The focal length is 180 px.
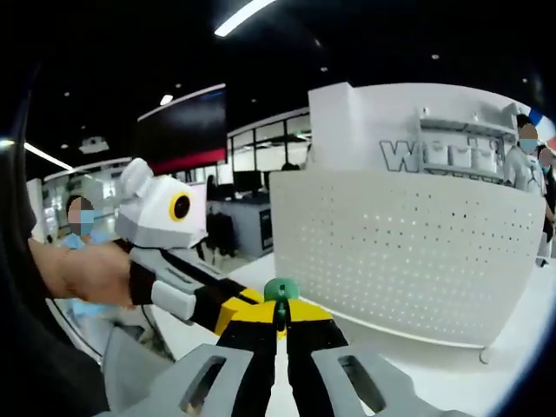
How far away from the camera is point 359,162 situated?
98.04 inches

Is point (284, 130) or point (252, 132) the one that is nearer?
point (284, 130)

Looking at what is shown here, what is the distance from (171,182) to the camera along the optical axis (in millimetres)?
134

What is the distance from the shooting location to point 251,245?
2.679 meters

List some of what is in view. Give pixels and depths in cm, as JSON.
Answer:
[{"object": "white wall", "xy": [382, 126], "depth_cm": 221.0}]

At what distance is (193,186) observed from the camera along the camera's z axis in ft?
2.582

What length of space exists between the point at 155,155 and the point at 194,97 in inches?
12.72

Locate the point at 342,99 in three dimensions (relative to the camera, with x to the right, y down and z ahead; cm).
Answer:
(92.7, -175.2, 228.1)

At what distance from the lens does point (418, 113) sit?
1.392 meters

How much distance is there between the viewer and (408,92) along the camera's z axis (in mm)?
1745

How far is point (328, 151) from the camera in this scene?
2642mm

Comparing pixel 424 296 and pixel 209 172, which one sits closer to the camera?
pixel 424 296

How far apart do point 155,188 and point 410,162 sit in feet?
9.281

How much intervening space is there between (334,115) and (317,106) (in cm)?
36.7

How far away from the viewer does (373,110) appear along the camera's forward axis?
7.279ft

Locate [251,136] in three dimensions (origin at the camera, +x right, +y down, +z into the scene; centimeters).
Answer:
(-81.5, -213.3, 466.0)

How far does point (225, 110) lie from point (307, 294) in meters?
0.698

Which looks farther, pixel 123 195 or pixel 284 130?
pixel 284 130
